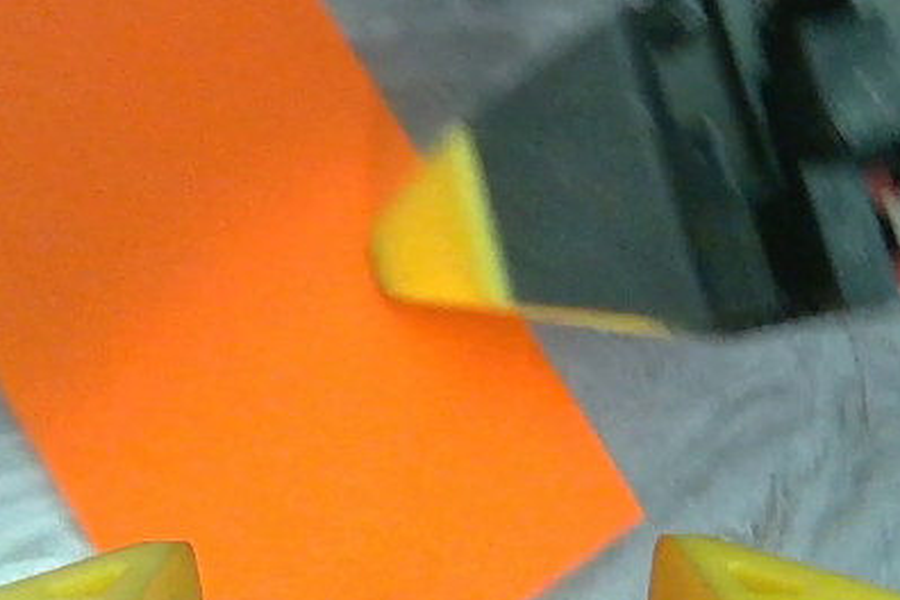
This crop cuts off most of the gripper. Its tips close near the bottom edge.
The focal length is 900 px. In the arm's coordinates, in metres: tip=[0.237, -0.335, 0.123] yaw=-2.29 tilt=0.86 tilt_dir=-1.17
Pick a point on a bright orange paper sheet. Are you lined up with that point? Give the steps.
Bright orange paper sheet: at (107, 105)
Where the gripper would land if lowered vertically: (192, 560)
Error right in the picture ≈ -0.026 m
Error up in the picture ≈ 0.095 m
Picture right, in the arm's axes = (cos(yaw), sin(yaw)) = (cos(-2.29), sin(-2.29)) = (-0.659, -0.752)
Picture up, in the arm's axes = (-sin(yaw), cos(yaw)) = (0.752, -0.659)
Move = error right * picture right + error up * picture up = -0.026 * (-0.659, -0.752) + 0.095 * (0.752, -0.659) = (0.089, -0.043) m
New position = tip + move = (0.237, -0.335) + (0.089, -0.043) = (0.326, -0.378) m
Length of the move = sqrt(0.089^2 + (-0.043)^2) = 0.099 m
Lined up (within 0.02 m)? 0.099 >= 0.02, so no
